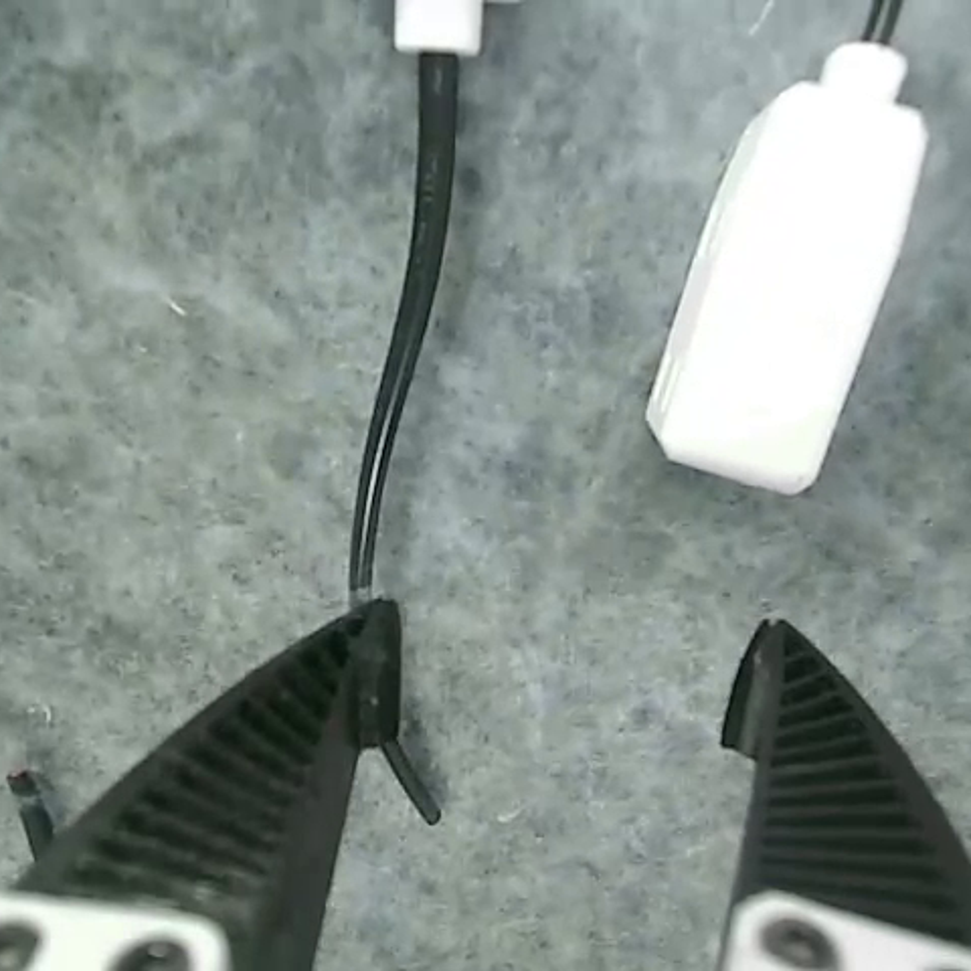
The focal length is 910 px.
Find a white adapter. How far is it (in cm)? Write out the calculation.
Position in the image: (800, 247)
Opposite edges: (720, 474), (870, 45)
Size in pixels = sqrt((870 - 720)^2 + (474 - 45)^2) = 454 px
Real size ≈ 6.1 cm
Distance = focal length * real size / size in pixels = 910 * 6.1 / 454 = 12.2 cm
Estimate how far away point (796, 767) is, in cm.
10.1
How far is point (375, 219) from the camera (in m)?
0.14
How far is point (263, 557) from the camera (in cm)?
15.7
